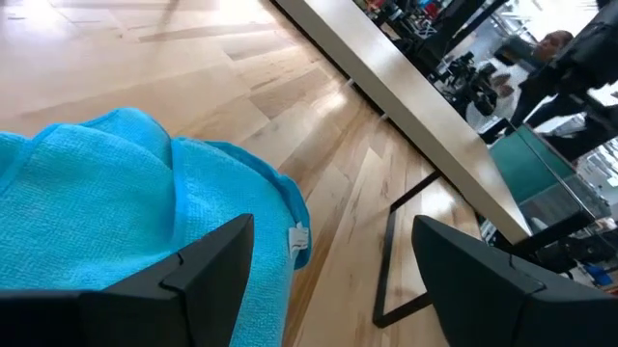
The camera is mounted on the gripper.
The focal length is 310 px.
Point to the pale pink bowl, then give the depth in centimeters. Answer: Not visible
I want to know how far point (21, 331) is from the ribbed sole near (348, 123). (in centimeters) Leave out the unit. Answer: Not in the image
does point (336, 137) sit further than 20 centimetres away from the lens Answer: Yes
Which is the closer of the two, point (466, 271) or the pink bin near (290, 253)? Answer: Can't see any pink bin
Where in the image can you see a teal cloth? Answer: (116, 221)
